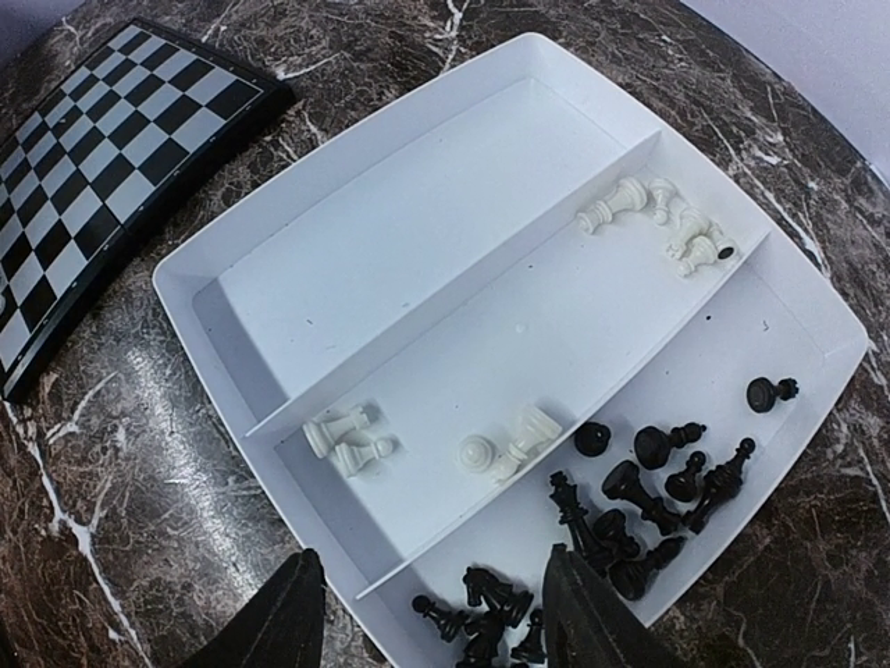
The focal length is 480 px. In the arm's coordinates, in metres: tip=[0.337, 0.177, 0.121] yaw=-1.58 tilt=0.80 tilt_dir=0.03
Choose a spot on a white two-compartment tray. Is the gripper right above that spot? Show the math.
White two-compartment tray: pixel (412, 274)
Going straight down, the gripper lands at: (446, 542)
Gap right in the picture: about -0.015 m
Gap up in the picture: about 0.127 m
Picture right, in the arm's axes = (cos(yaw), sin(yaw)) = (cos(-1.58), sin(-1.58)) = (-0.009, -1.000)
Picture up, in the arm's axes = (-sin(yaw), cos(yaw)) = (1.000, -0.009)
Move = gap right * picture right + gap up * picture up = -0.015 * (-0.009, -1.000) + 0.127 * (1.000, -0.009) = (0.127, 0.014) m
Target = tip + move = (0.337, 0.177) + (0.127, 0.014) = (0.464, 0.191) m
Distance to move = sqrt(0.127^2 + 0.014^2) = 0.128 m
Lined up (within 0.02 m)? 0.128 >= 0.02, so no
